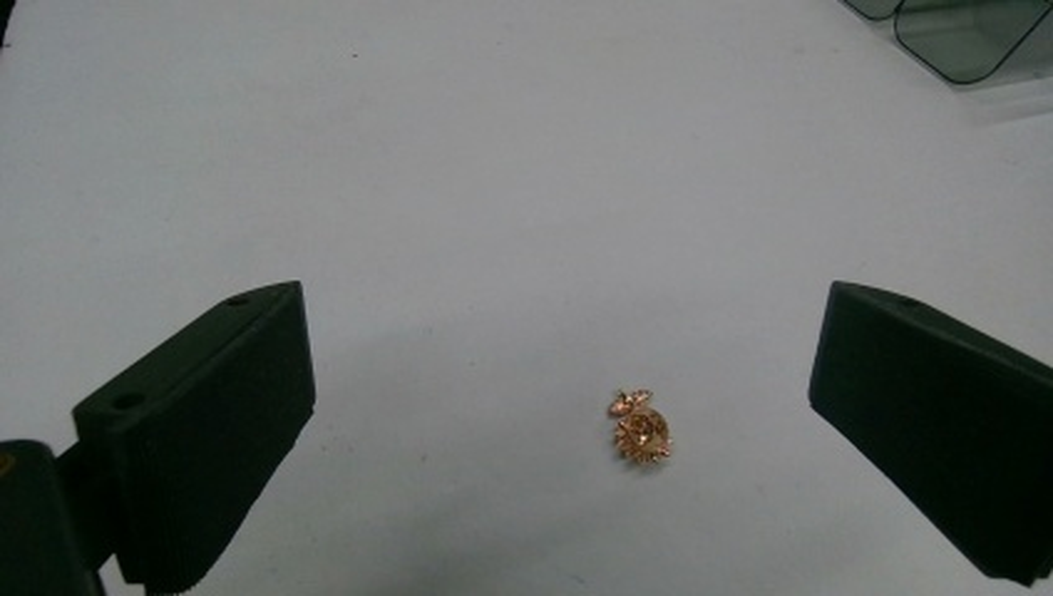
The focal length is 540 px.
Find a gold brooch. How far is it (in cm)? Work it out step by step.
Position in the image: (641, 430)
Opposite edges: (634, 391), (646, 462)
Size in pixels = sqrt((646 - 634)**2 + (462 - 391)**2) = 72 px
Actual size ~ 2.0 cm
Depth = focal length * actual size / size in pixels = 540 * 2.0 / 72 = 15.0 cm
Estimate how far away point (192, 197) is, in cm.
17.8
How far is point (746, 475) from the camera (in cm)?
14.1
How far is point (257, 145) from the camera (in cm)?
19.5
